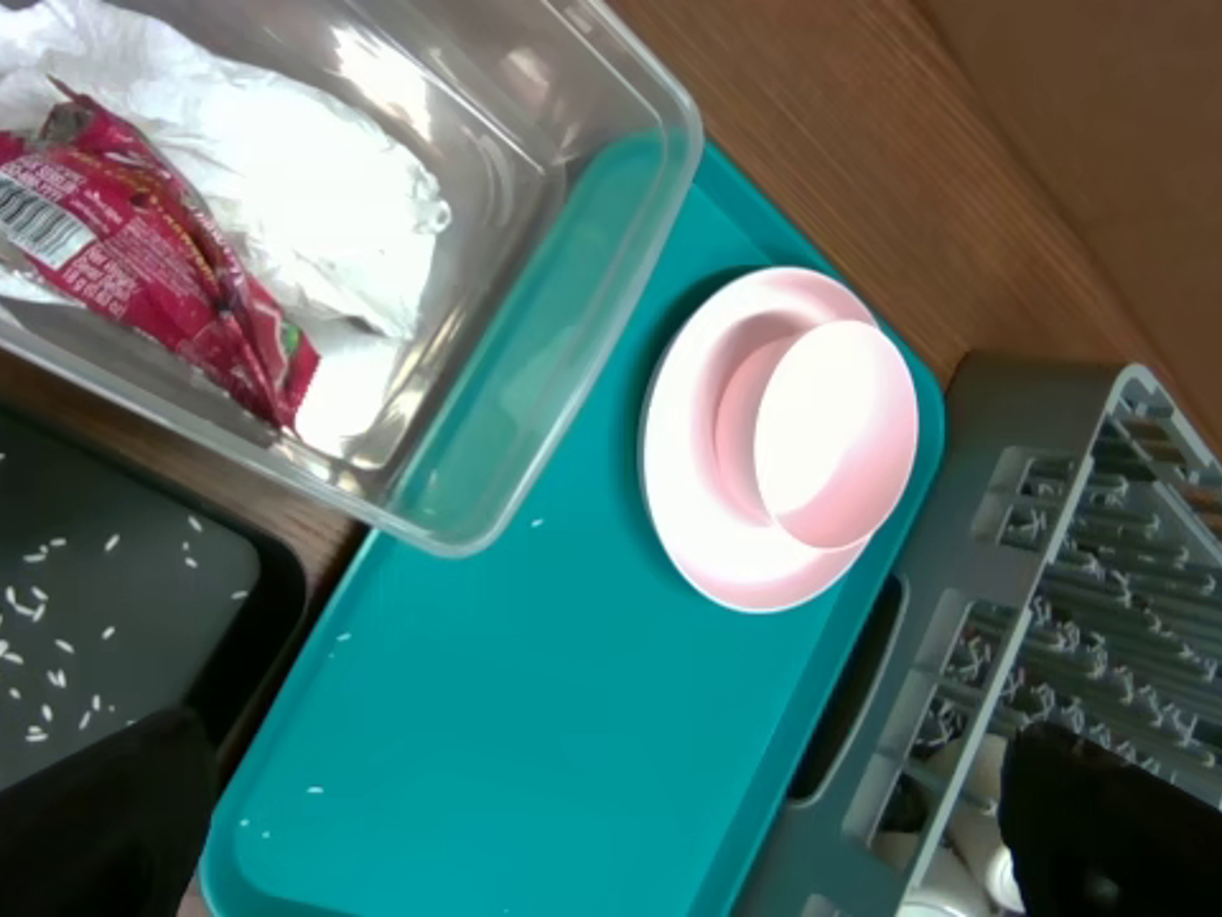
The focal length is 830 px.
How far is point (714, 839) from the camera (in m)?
0.483
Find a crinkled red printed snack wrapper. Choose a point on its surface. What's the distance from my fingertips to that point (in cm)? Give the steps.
Where the fingertips would meet: pixel (604, 754), depth ≈ 9.5 cm
Crinkled red printed snack wrapper: pixel (85, 212), depth ≈ 24.5 cm
Forward = object depth - fingertip depth = 24.5 - 9.5 = 15.0 cm
Right of the fingertips ≈ -15.7 cm
Down from the fingertips ≈ -10.8 cm
Total distance = √(forward² + right² + down²) = √(15.0² + (-15.7)² + (-10.8)²) = 24.3 cm
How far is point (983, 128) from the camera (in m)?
0.540
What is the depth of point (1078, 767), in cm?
8.1
